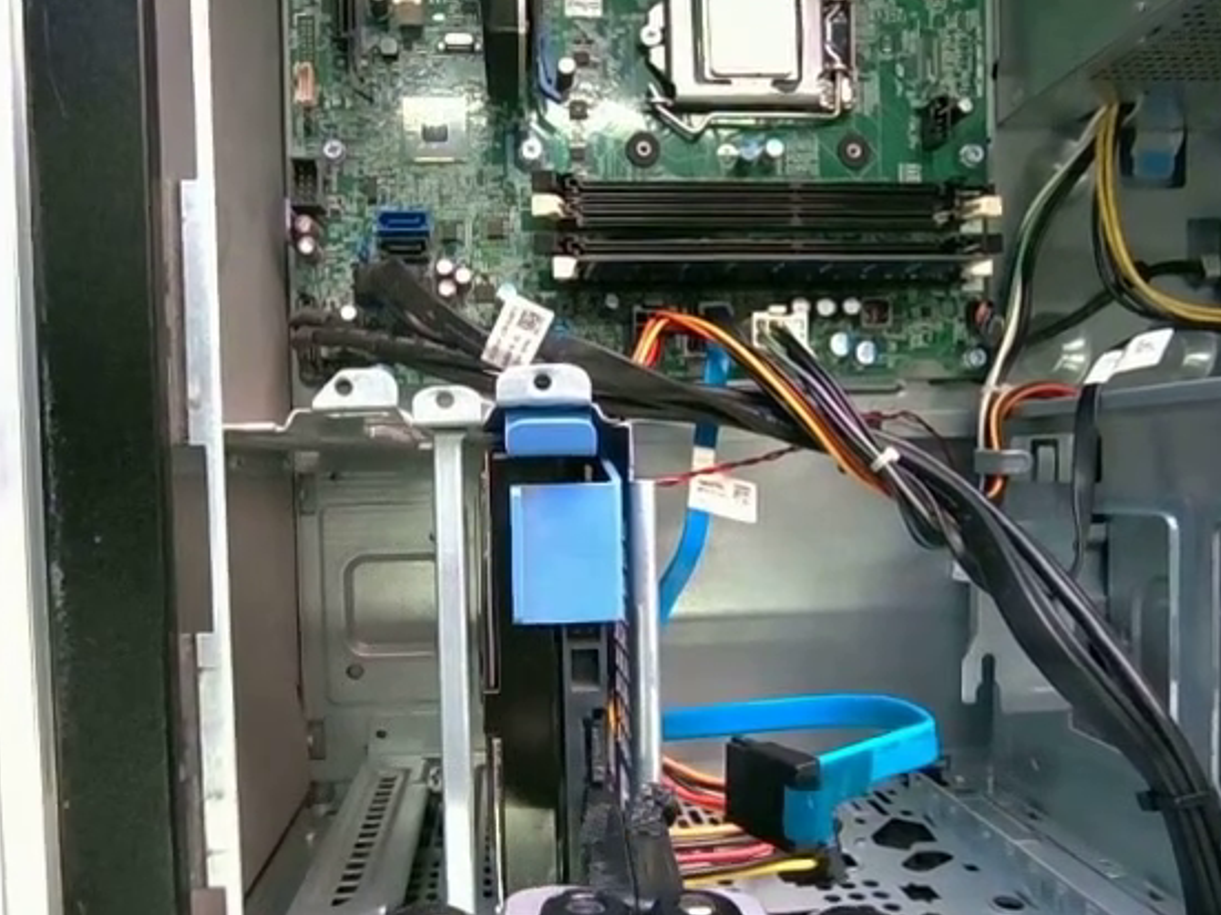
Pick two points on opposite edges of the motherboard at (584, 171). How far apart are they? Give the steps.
Physical size ~ 24.1 cm
Edges: (291, 171), (987, 171)
Size in pixels = 987 - 291 = 696 px
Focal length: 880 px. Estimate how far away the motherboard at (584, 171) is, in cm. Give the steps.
Depth = focal length * physical size / size in pixels = 880 * 24.1 / 696 = 30.5 cm
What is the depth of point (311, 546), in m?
0.311
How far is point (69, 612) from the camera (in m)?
0.140
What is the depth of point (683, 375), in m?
0.308
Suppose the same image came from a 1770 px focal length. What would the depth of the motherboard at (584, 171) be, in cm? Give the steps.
Depth = focal length * physical size / size in pixels = 1770 * 24.1 / 696 = 61.3 cm
